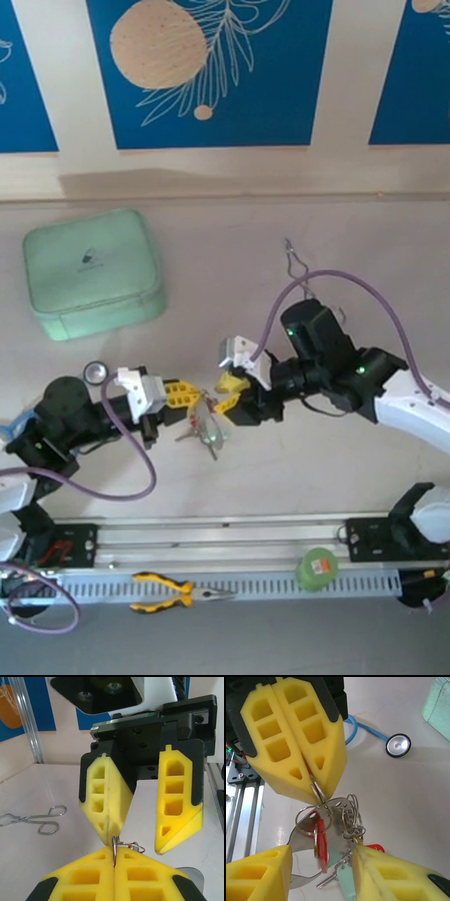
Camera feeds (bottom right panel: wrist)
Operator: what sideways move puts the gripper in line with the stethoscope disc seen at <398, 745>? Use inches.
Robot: right 5.6 inches
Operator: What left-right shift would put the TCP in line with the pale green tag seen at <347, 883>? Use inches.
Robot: right 1.3 inches
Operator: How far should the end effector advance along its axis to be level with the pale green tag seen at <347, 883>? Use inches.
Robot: about 3.5 inches
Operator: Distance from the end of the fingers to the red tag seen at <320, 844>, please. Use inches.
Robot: about 0.5 inches
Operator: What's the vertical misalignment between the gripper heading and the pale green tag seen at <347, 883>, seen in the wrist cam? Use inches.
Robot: down 5.6 inches
